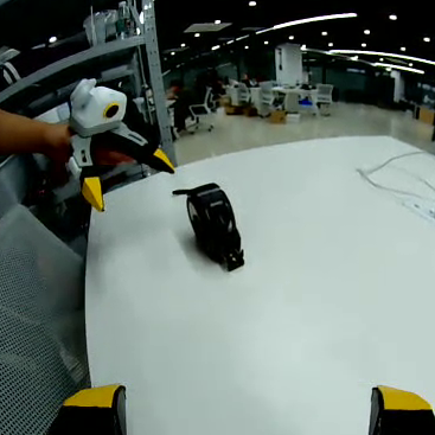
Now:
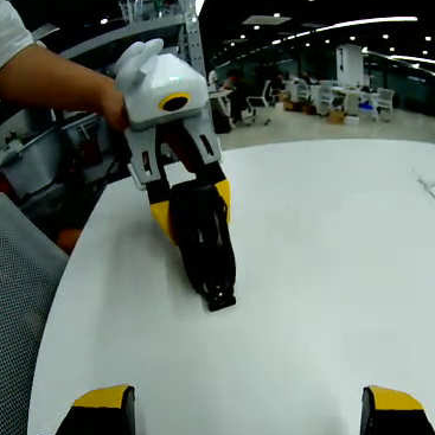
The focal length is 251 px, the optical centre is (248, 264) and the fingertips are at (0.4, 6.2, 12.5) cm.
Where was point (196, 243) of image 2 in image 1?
[218, 224]
